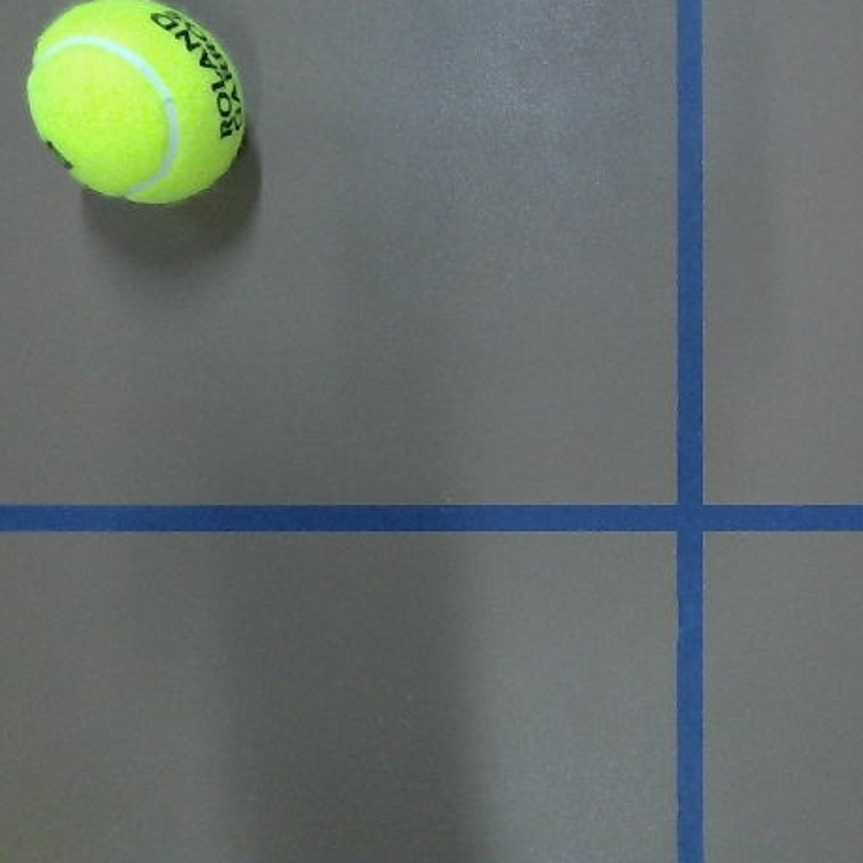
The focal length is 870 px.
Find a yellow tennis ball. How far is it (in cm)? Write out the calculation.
Pixel: (132, 89)
Opposite edges: (113, 194), (161, 4)
Span in the image = sqrt((161 - 113)^2 + (194 - 4)^2) = 196 px
Real span ≈ 6.5 cm
Depth = focal length * real span / span in the image = 870 * 6.5 / 196 = 28.9 cm
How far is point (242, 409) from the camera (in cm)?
33.6
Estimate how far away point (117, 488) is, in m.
0.333
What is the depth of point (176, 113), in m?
0.284
